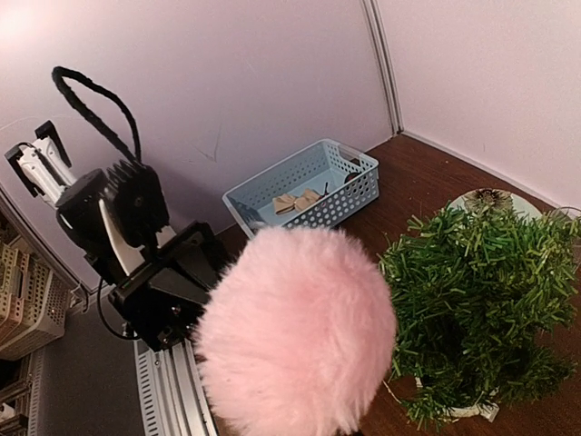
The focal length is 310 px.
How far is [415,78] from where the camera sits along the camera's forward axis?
0.694 meters

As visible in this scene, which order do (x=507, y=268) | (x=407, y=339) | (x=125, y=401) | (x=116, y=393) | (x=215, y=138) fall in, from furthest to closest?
(x=215, y=138) > (x=116, y=393) > (x=407, y=339) > (x=507, y=268) > (x=125, y=401)

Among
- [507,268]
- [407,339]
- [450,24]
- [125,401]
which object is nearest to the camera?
[125,401]

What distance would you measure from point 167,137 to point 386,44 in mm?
605

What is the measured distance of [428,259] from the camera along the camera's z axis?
0.183m

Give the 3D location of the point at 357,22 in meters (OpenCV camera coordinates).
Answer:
(0.161, -0.501, 0.678)

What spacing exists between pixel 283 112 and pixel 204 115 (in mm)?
192

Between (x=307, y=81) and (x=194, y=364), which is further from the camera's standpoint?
(x=307, y=81)

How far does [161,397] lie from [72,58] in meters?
0.667

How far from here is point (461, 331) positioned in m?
0.179

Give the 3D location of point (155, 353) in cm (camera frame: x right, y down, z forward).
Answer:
(-25.9, 25.6, 49.5)

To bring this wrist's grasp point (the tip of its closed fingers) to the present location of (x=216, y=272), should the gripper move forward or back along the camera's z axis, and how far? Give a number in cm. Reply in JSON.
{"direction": "forward", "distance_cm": 11.1}

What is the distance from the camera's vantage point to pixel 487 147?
59.5 centimetres

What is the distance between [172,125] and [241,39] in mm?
244

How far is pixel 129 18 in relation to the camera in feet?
1.539

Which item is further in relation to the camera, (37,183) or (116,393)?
(116,393)

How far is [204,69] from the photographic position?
1.952 feet

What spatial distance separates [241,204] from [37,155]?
1.513 ft

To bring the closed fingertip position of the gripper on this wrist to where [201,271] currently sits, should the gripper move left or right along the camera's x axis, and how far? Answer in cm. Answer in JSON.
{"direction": "left", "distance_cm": 6.5}

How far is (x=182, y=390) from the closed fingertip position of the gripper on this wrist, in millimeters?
444

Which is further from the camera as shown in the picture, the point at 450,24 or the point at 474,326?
the point at 450,24

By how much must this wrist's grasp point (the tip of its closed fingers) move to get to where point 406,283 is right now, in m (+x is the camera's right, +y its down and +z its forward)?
(0.077, -0.007, 0.113)

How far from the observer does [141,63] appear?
52.7cm

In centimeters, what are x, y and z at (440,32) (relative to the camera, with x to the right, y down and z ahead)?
(31.6, -39.9, 53.5)

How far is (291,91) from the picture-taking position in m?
0.703

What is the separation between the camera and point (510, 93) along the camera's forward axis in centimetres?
46.4

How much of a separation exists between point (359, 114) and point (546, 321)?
0.758 m
